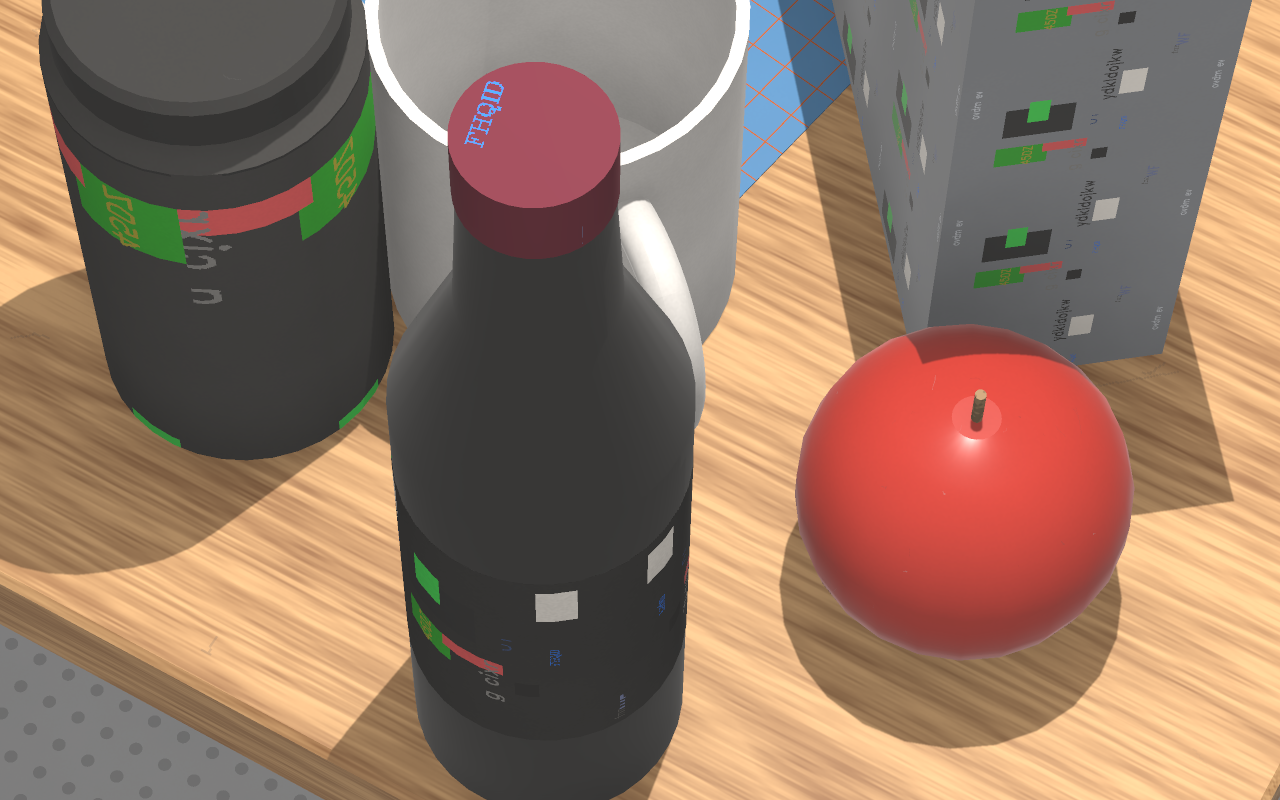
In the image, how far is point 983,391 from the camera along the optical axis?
0.834 meters

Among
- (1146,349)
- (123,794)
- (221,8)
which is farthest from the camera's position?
(123,794)

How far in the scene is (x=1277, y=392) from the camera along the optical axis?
3.033 ft

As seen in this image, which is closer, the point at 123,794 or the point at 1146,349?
the point at 1146,349

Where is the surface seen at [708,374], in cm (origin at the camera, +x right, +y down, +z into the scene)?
(1.6, -0.6, 92.5)

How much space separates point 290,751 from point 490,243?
23.0 cm

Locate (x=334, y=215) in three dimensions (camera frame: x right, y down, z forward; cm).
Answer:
(-6.4, -3.9, 83.5)

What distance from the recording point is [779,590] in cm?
89.9

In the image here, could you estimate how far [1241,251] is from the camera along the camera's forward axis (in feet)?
3.093

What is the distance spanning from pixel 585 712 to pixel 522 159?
18.1 centimetres

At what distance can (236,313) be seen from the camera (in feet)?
2.782

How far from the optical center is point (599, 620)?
790 millimetres

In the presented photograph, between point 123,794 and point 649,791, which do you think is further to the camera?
point 123,794

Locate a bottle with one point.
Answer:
(542, 461)

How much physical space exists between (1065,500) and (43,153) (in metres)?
0.272

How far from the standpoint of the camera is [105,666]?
908 millimetres

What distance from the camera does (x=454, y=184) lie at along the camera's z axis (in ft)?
2.255

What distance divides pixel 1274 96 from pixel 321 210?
26.2cm
